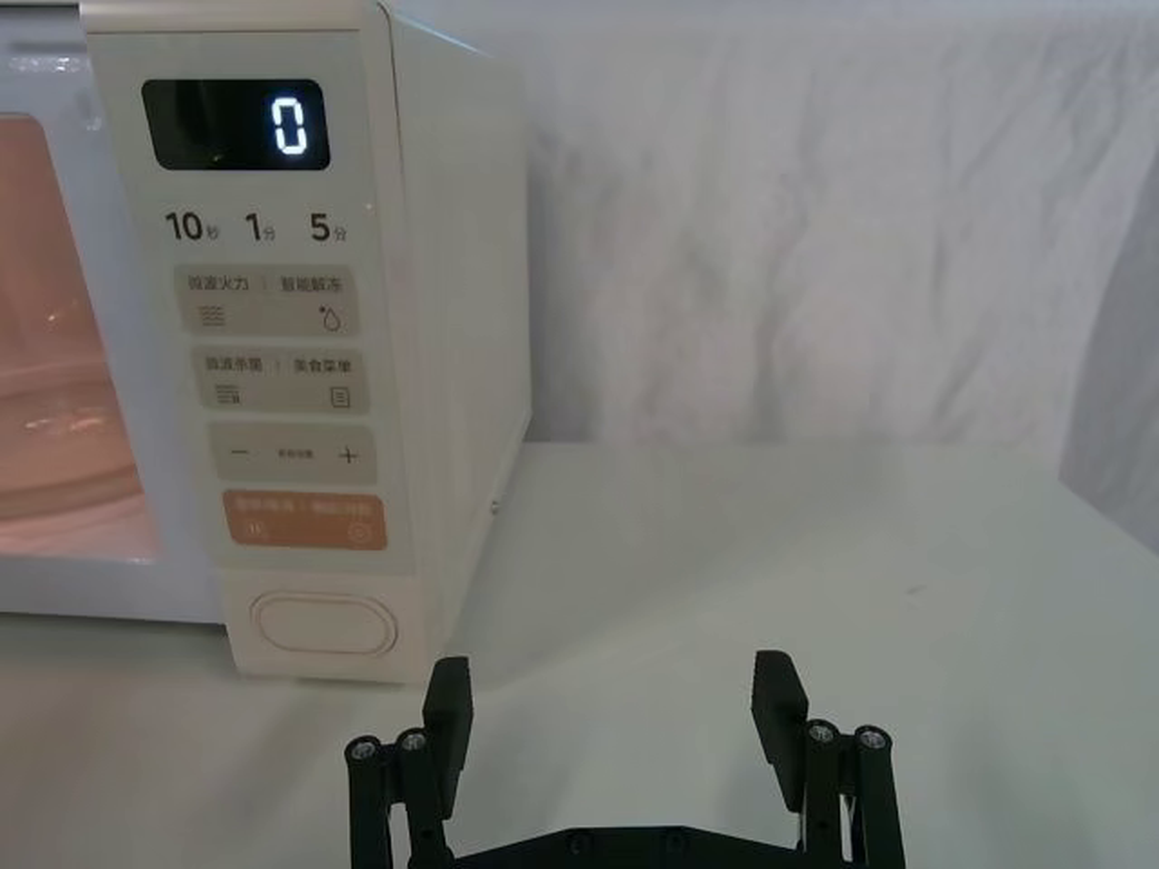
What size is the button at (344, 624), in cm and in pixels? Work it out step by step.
True size ≈ 5.7 cm
Endpoints: (251, 619), (396, 627)
Size in the image = sqrt((396 - 251)^2 + (627 - 619)^2) = 145 px
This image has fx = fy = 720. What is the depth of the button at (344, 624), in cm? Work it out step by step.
Depth = focal length * true size / size in the image = 720 * 5.7 / 145 = 28.3 cm
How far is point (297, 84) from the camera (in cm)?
19.6
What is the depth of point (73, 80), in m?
0.200
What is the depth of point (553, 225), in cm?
54.9
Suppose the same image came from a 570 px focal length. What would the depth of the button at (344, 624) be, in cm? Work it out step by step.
Depth = focal length * true size / size in the image = 570 * 5.7 / 145 = 22.4 cm
